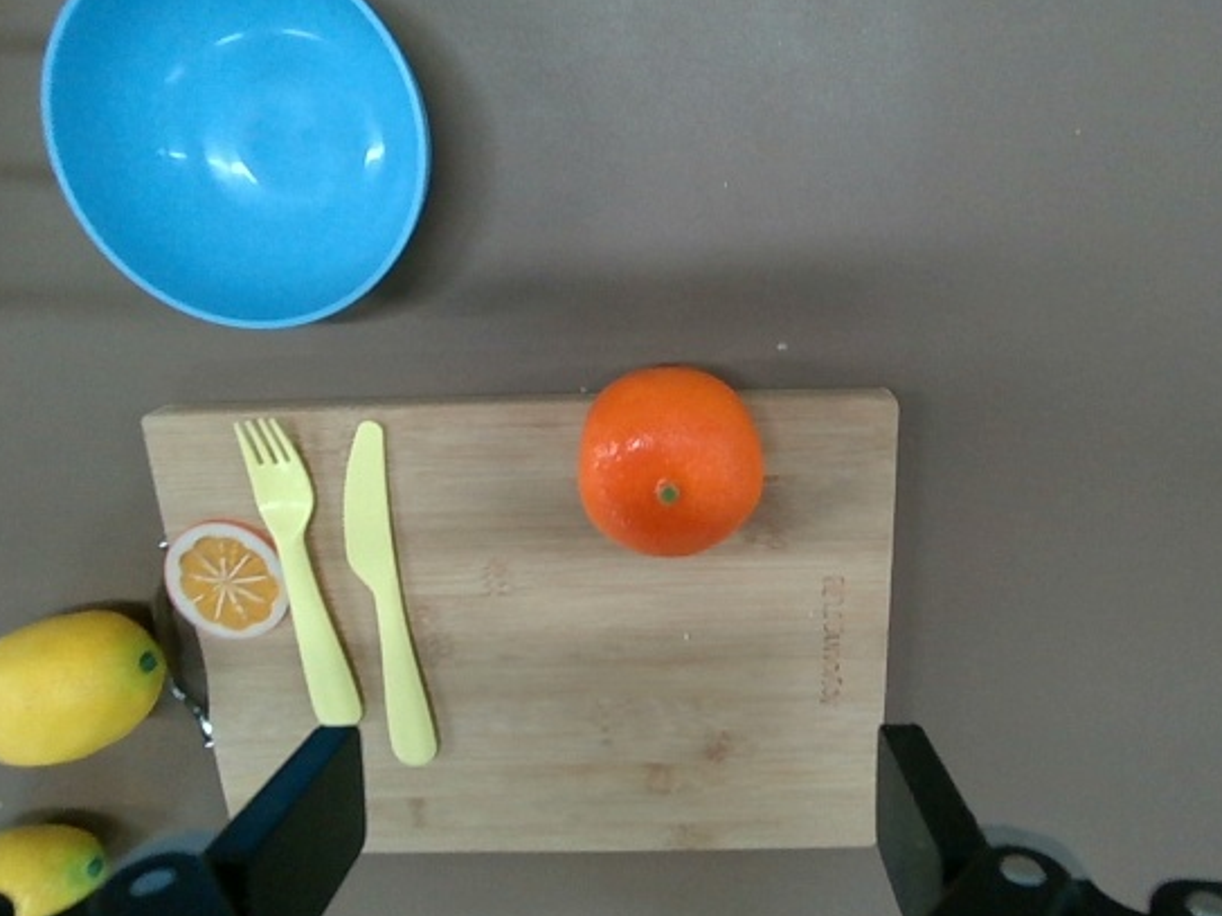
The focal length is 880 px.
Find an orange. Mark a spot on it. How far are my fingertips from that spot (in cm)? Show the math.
Where the fingertips would meet: at (623, 744), depth ≈ 16.4 cm
Orange: at (674, 467), depth ≈ 32.4 cm
Forward = object depth − fingertip depth = 32.4 − 16.4 = 16.0 cm
Right of the fingertips ≈ 0.9 cm
Down from the fingertips ≈ -4.3 cm
Distance = √(forward² + right² + down²) = √(16.0² + 0.9² + (-4.3)²) = 16.6 cm
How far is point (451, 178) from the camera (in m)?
0.361
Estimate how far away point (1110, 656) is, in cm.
42.1
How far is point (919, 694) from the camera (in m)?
0.428
